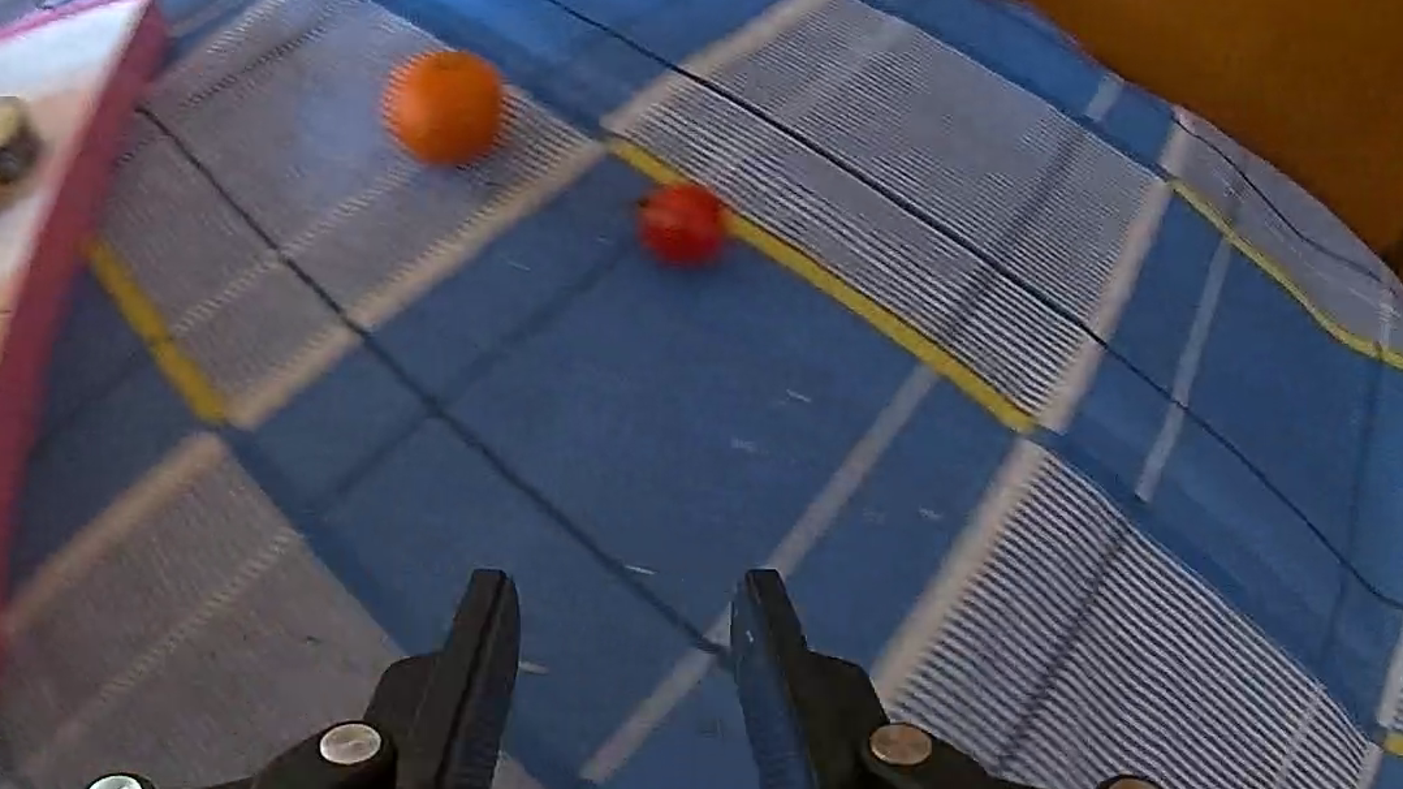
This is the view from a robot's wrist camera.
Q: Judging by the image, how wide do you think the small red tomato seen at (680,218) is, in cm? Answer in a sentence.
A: The physical width of the small red tomato seen at (680,218) comes out to 2.5 cm.
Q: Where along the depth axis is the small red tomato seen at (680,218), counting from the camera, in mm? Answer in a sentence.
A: The camera sees the small red tomato seen at (680,218) at a depth of 227 mm.
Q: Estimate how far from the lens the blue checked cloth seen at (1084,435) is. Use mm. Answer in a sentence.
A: The distance from the camera to the blue checked cloth seen at (1084,435) is 213 mm.
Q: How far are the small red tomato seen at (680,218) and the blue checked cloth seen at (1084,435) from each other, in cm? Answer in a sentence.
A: From the small red tomato seen at (680,218) to the blue checked cloth seen at (1084,435) it is 13.9 cm.
